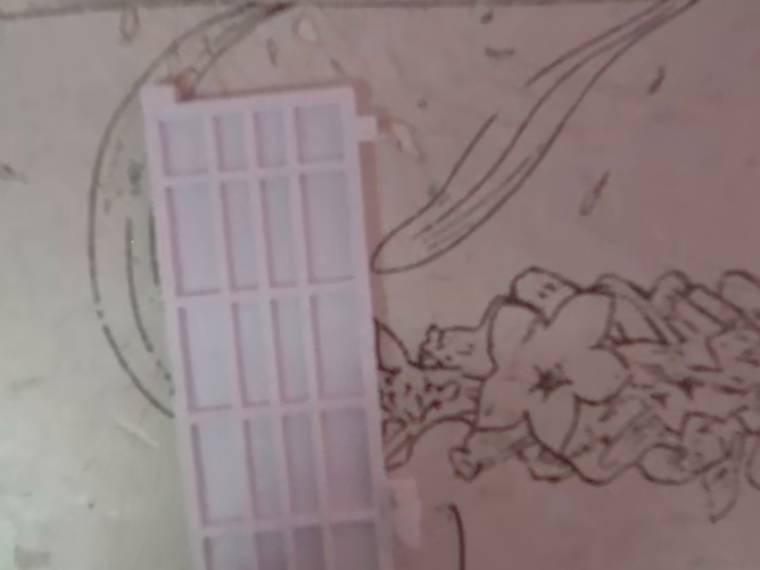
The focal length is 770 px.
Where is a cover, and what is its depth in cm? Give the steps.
Pixel: (287, 471)
Edges: (190, 503), (390, 489)
Size in pixels = √((390 − 190)² + (503 − 489)²) = 200 px
Actual size ≈ 2.5 cm
Distance from the camera = focal length × actual size ÷ size in pixels = 770 × 2.5 ÷ 200 = 9.6 cm
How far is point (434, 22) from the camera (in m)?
0.090
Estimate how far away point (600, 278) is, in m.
0.093
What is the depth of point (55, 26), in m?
0.089
